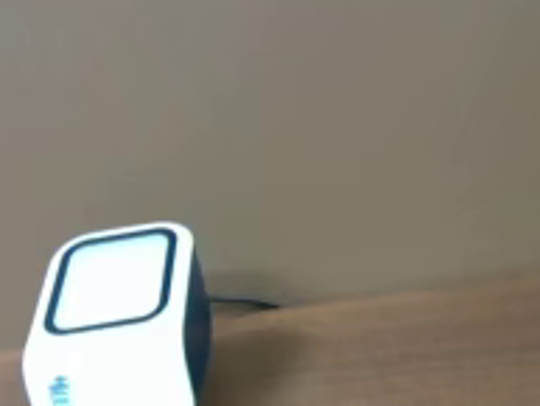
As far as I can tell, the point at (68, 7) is 60.1cm from the camera.
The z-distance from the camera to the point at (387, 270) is 62.9cm.
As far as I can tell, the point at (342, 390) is 51.5cm from the camera.
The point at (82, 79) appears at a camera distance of 61.5cm.
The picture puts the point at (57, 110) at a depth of 62.4cm.
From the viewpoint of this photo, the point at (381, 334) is 57.4cm away.
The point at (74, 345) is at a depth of 50.8cm.
